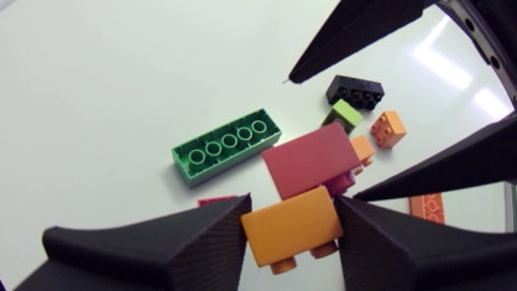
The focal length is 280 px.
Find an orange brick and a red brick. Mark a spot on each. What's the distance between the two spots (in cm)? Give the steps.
Orange brick: pixel (292, 233), depth ~ 8.9 cm
Red brick: pixel (309, 159), depth ~ 9.9 cm
Offset in the image plane ~ 2.5 cm
Depth offset = 9.9 - 8.9 = 1.0 cm
Straight-line distance = sqrt(offset in the image plane**2 + depth offset**2) = sqrt(2.5**2 + 1.0**2) = 2.7 cm
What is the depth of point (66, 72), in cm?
23.9
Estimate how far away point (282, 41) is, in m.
0.370
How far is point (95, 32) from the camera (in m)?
0.284
